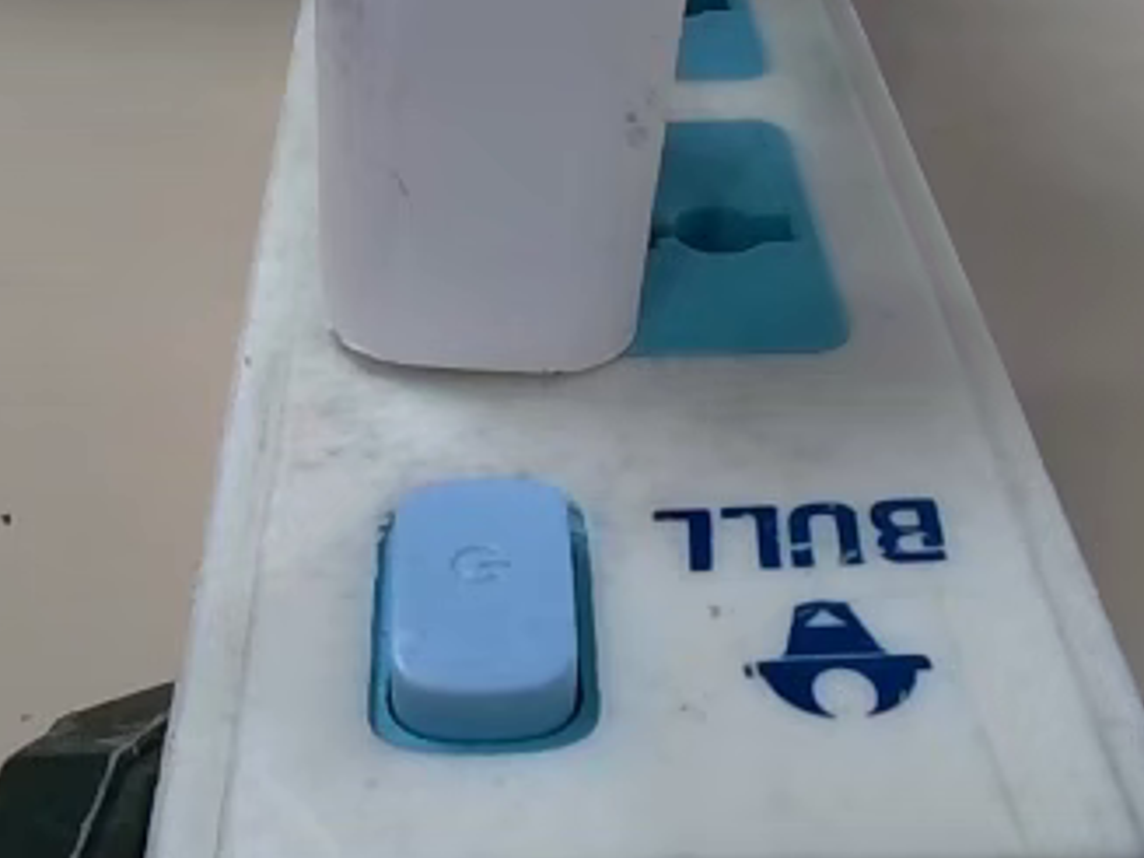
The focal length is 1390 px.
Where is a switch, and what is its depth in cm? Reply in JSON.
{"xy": [481, 565], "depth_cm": 7.9}
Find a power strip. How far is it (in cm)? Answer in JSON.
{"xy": [855, 810], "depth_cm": 7.2}
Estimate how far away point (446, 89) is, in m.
0.083
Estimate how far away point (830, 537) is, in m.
0.085
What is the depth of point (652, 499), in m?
0.088
